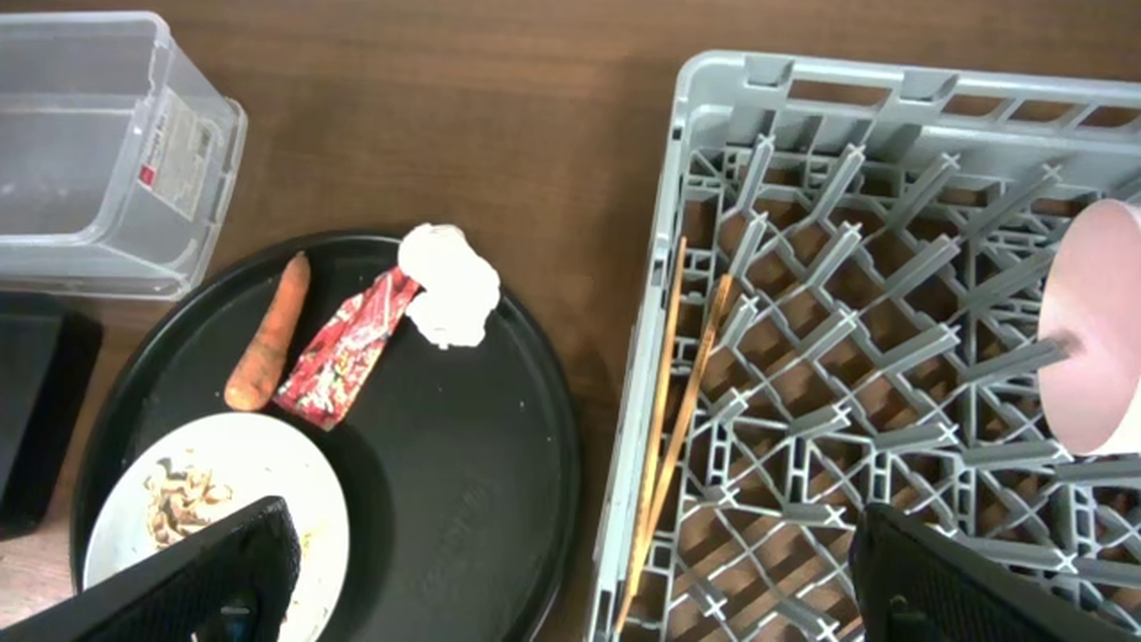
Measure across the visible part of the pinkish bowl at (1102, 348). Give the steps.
Actual span ≈ 12.0 cm
Opposite edges: (1088, 207), (1088, 455)
Span in the image = 455 - 207 = 248 px
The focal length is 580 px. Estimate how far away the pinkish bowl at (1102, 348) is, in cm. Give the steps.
Distance = focal length · actual span / span in the image = 580 · 12.0 / 248 = 28.1 cm
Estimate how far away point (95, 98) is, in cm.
53.7
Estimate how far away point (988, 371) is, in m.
0.35
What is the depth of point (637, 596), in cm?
36.0
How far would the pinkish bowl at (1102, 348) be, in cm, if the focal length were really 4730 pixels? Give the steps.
Distance = focal length · actual span / span in the image = 4730 · 12.0 / 248 = 228.9 cm
